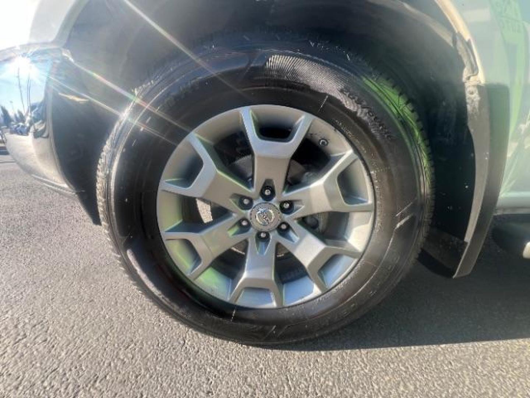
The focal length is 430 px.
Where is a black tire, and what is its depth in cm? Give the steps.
Pixel: (280, 85)
Opposite edges: (97, 183), (428, 165)
Size in pixels = sqrt((428 - 97)^2 + (183 - 165)^2) = 331 px
Physical size: about 75.3 cm
Distance = focal length * physical size / size in pixels = 430 * 75.3 / 331 = 97.8 cm
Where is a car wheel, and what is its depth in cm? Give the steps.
Pixel: (267, 189)
Opposite edges: (100, 199), (431, 175)
Size in pixels = sqrt((431 - 100)^2 + (199 - 175)^2) = 332 px
Physical size: about 78.2 cm
Distance = focal length * physical size / size in pixels = 430 * 78.2 / 332 = 101.3 cm
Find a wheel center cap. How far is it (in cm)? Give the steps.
Pixel: (265, 217)
Opposite edges: (250, 216), (280, 217)
Size in pixels = sqrt((280 - 250)^2 + (217 - 216)^2) = 30 px
Physical size: about 7.3 cm
Distance = focal length * physical size / size in pixels = 430 * 7.3 / 30 = 104.6 cm
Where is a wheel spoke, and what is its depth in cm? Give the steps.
Pixel: (209, 179)
Opposite edges: (186, 138), (241, 210)
Size in pixels = sqrt((241 - 186)^2 + (210 - 138)^2) = 91 px
Physical size: about 21.3 cm
Distance = focal length * physical size / size in pixels = 430 * 21.3 / 91 = 100.6 cm
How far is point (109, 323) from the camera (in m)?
1.141
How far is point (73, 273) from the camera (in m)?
1.394
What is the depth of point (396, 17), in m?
0.935
